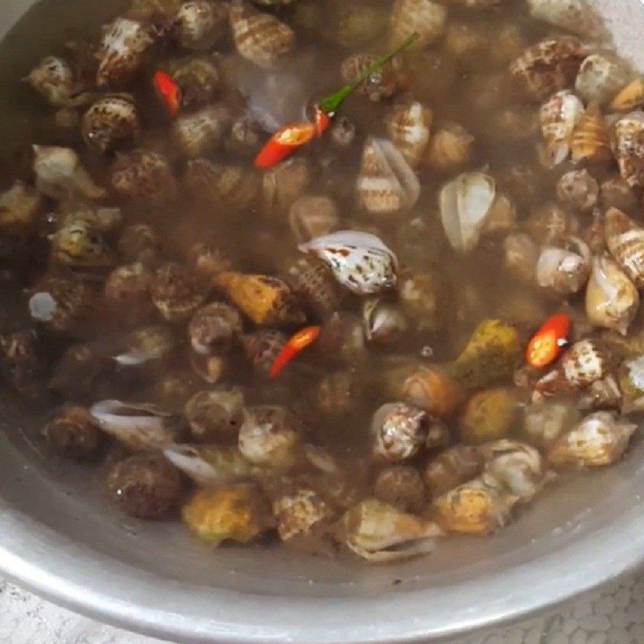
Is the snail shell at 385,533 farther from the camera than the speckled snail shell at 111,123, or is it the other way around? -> speckled snail shell
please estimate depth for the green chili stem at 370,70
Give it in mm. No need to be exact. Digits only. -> 549
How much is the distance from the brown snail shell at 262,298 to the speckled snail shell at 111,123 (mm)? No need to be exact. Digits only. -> 100
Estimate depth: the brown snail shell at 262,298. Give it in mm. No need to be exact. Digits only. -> 490
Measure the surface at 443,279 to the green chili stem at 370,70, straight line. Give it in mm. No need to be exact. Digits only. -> 98
